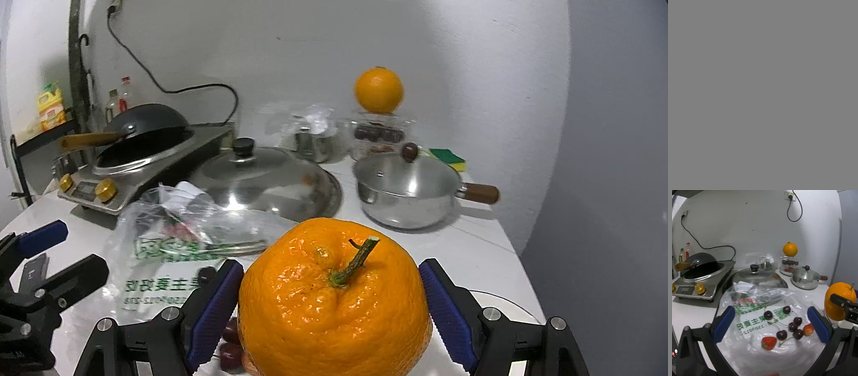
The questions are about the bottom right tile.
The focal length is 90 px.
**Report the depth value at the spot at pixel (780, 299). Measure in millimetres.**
That's 321 mm.

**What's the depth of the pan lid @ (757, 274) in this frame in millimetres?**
392 mm.

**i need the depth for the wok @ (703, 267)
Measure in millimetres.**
Depth: 398 mm.

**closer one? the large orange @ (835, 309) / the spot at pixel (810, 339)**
The closer one is the large orange @ (835, 309).

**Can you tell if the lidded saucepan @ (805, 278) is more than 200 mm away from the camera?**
yes

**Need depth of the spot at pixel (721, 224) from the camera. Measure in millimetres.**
Close to 502 mm.

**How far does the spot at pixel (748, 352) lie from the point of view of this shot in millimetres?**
158 mm from the camera.

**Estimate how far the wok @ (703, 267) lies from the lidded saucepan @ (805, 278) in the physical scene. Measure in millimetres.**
Approximately 535 mm.

